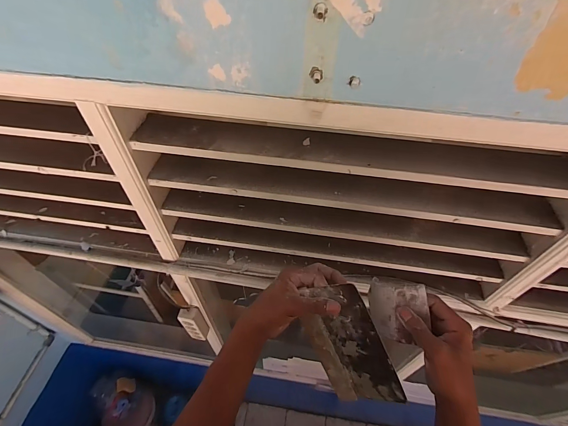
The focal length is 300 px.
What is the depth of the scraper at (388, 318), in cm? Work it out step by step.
Edge pixels: (400, 280), (400, 342)
Physical size across the line of sight ≈ 9.2 cm
Size in pixels = 342 − 280 = 62 px
Distance from the camera = focal length × physical size / size in pixels = 300 × 9.2 / 62 = 44.5 cm
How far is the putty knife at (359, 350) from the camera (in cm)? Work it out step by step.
Edge pixels: (301, 289), (404, 403)
Physical size across the line of sight ≈ 22.2 cm
Size in pixels = √((404 − 301)² + (403 − 289)²) = 154 px
Distance from the camera = focal length × physical size / size in pixels = 300 × 22.2 / 154 = 43.2 cm
